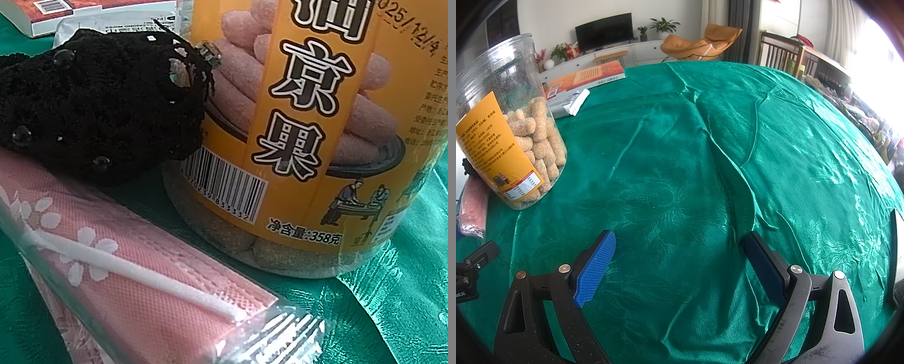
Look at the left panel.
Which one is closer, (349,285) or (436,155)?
(436,155)

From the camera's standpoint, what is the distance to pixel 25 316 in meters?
0.110

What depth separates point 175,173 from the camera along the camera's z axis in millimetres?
144

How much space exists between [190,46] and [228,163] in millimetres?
36

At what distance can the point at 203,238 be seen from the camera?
14.5 cm

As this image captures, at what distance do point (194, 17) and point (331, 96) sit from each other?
0.044m

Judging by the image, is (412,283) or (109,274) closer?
(109,274)

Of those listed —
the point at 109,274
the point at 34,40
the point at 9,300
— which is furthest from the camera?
the point at 34,40

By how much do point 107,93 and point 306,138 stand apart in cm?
5.2

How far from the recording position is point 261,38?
0.318ft

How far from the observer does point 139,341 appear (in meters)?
0.064

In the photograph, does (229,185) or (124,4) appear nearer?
(229,185)

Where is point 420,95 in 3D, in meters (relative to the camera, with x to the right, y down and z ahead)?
(0.050, -0.025, 0.093)

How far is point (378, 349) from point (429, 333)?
0.028 m

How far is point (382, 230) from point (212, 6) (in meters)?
0.089

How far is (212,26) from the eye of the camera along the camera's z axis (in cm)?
10.5

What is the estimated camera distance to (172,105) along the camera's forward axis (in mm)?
104

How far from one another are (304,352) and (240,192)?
0.059 meters

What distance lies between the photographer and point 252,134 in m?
0.113

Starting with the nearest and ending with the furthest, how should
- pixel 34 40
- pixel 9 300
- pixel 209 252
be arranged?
pixel 9 300, pixel 209 252, pixel 34 40

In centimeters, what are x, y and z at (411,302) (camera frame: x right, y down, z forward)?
(7.6, 4.2, 14.2)

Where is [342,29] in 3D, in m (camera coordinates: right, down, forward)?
(0.029, -0.037, 0.087)

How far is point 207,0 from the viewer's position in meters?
0.103
